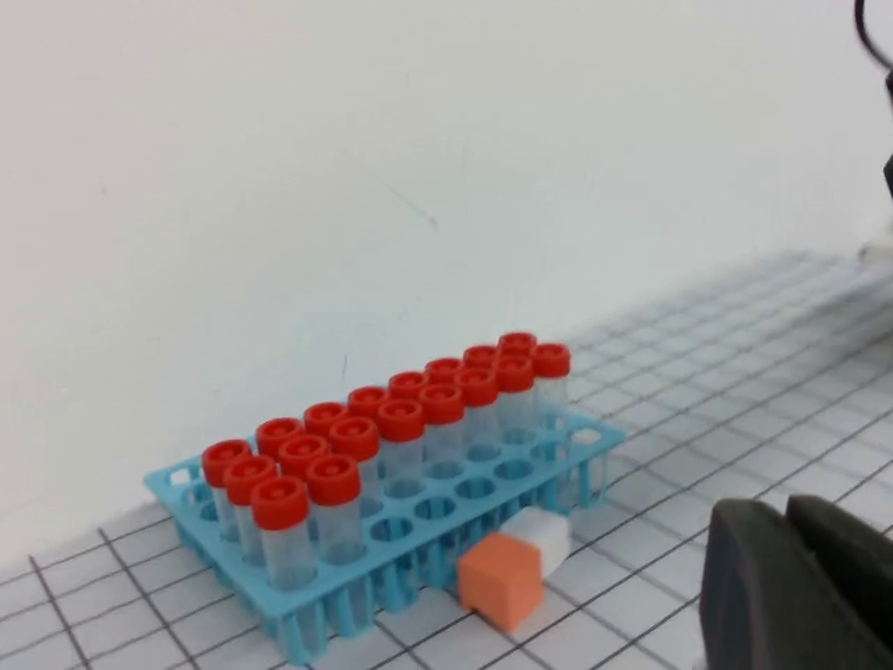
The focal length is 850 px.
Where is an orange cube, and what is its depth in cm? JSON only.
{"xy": [500, 571], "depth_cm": 47.7}
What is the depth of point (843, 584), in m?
0.093
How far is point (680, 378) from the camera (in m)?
0.790
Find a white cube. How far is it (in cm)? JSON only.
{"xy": [544, 529], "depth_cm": 52.3}
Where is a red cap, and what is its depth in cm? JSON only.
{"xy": [281, 501], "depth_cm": 43.3}
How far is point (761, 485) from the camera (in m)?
0.602
